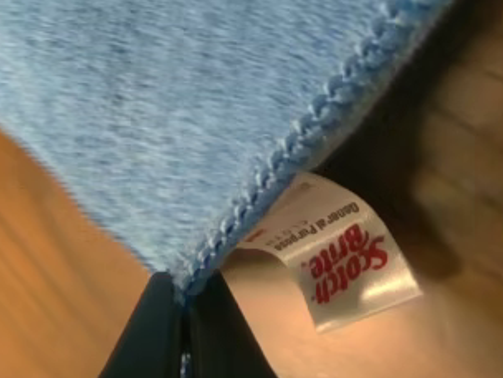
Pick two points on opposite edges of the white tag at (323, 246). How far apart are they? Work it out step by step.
Physical span ≈ 2.6 cm
Opposite edges: (278, 199), (382, 309)
Span in pixels = √((382 − 278)² + (309 − 199)²) = 151 px
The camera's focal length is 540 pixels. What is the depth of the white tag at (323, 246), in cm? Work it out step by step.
Distance = focal length × physical span ÷ span in pixels = 540 × 2.6 ÷ 151 = 9.3 cm
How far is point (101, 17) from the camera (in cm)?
12.6
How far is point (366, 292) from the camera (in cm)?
9.3
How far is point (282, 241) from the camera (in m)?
0.099
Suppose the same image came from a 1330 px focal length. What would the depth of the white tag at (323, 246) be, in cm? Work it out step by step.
Distance = focal length × physical span ÷ span in pixels = 1330 × 2.6 ÷ 151 = 22.9 cm
